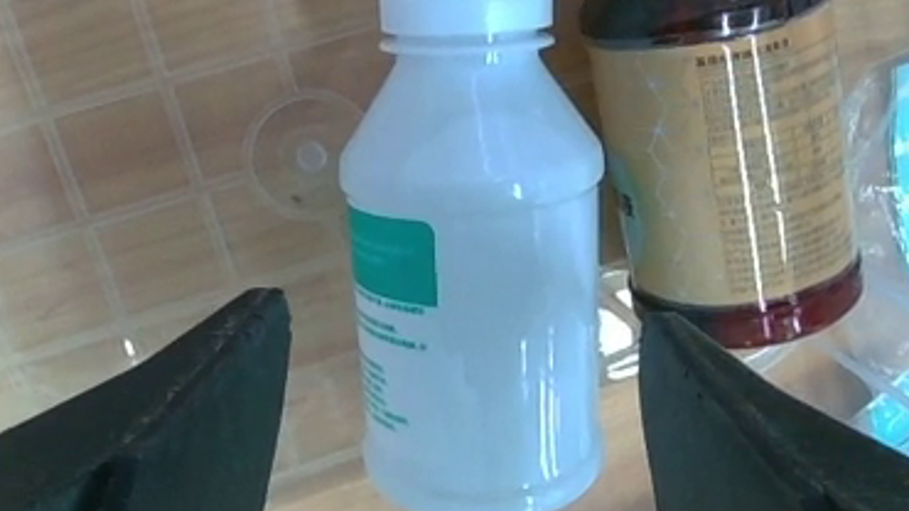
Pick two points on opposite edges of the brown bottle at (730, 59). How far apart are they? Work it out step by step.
Real size ≈ 4.1 cm
Edges: (597, 84), (834, 41)
Size in the image = √((834 − 597)² + (84 − 41)²) = 241 px
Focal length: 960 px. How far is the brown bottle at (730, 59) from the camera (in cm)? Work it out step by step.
Depth = focal length × real size ÷ size in the image = 960 × 4.1 ÷ 241 = 16.3 cm
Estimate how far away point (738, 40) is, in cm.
15.9
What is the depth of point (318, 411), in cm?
20.4
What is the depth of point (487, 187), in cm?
15.7
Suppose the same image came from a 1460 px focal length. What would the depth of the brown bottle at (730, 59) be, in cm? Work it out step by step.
Depth = focal length × real size ÷ size in the image = 1460 × 4.1 ÷ 241 = 24.8 cm
